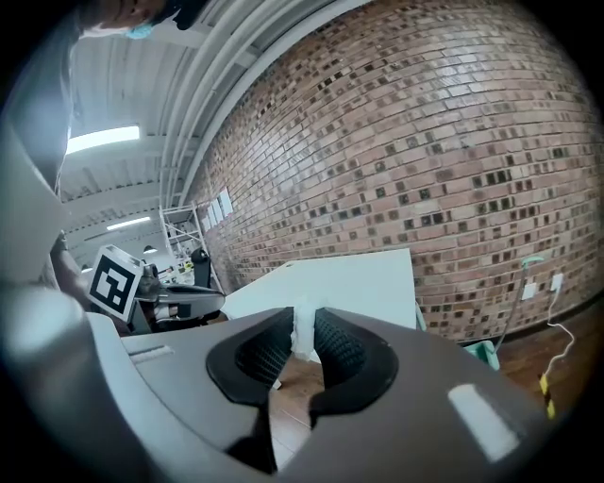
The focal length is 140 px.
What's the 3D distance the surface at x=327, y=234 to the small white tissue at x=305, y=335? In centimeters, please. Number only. 76.5
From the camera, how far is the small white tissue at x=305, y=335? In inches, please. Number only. 3.9
